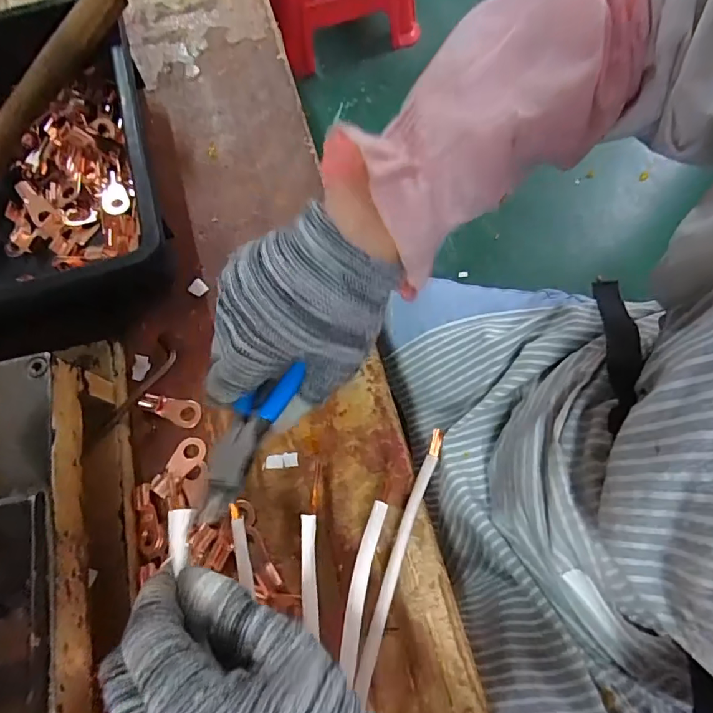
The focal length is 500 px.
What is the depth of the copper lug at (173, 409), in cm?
33.9
